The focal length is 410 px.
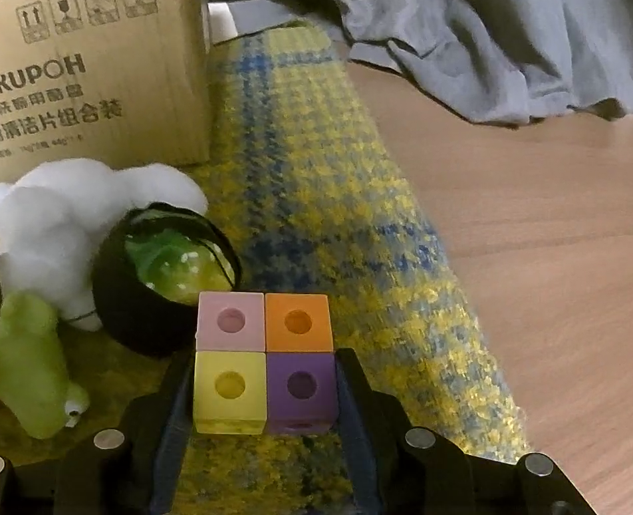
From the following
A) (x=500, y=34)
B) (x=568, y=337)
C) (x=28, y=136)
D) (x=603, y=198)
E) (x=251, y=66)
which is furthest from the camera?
(x=251, y=66)

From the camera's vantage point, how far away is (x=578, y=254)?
0.760 feet

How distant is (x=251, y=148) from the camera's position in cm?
27.6

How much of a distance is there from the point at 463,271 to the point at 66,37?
0.838ft

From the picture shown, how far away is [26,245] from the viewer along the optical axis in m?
0.144

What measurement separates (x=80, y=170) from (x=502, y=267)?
233 millimetres

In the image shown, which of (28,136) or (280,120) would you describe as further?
(280,120)

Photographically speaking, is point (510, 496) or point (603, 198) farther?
point (603, 198)

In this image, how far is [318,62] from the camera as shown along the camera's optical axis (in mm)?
384

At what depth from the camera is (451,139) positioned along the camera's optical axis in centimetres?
30.9

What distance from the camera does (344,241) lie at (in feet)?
0.718

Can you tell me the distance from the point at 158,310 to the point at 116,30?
155 millimetres

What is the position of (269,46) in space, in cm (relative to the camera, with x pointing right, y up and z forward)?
(-4.7, 23.6, 41.7)

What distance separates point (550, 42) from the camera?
27.8 centimetres

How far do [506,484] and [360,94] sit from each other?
0.343 metres

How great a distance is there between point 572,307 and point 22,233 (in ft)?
0.930

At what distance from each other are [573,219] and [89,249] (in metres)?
0.302

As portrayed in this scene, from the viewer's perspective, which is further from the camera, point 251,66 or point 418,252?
point 251,66

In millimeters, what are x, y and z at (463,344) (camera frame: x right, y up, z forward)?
(68, -40, 179)

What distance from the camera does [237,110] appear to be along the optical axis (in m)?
0.313

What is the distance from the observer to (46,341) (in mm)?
135

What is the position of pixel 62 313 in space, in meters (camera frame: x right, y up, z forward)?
(-0.113, -0.026, 0.158)

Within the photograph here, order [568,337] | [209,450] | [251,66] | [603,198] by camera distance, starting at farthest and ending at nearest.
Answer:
[251,66] > [603,198] > [568,337] > [209,450]
